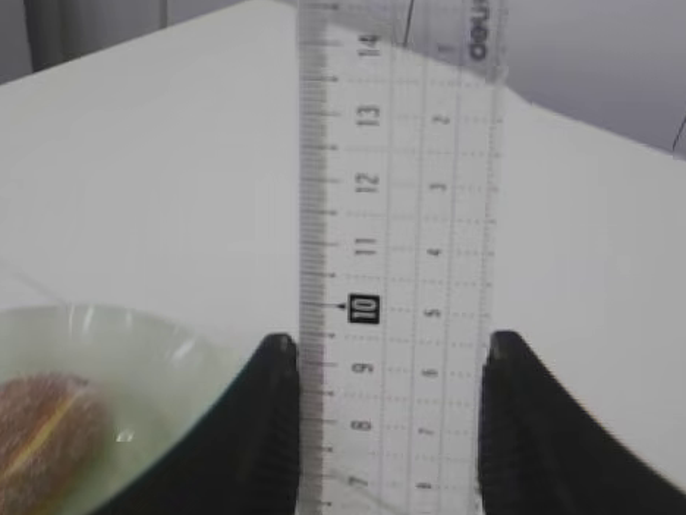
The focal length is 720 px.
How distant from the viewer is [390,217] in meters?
0.104

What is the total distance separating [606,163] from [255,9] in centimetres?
56.3

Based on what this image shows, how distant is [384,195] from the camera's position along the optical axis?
103 mm

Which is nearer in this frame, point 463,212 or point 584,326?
point 463,212

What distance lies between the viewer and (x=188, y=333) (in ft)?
1.481

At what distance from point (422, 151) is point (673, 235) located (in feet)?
2.196

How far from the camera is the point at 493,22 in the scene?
9.5 centimetres

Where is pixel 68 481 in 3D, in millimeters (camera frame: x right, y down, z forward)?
(-139, 113, 389)

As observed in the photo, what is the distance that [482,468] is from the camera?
113 mm

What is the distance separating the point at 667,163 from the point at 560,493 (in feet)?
2.721

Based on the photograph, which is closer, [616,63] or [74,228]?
[74,228]

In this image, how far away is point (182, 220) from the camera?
2.068 feet

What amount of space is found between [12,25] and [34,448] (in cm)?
121.2

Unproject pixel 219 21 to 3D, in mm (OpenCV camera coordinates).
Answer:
(-173, -330, 1001)

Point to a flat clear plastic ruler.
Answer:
[399,232]

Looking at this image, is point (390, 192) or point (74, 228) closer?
point (390, 192)

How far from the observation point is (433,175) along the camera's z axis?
10.2cm

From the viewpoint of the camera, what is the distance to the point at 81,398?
1.335 ft
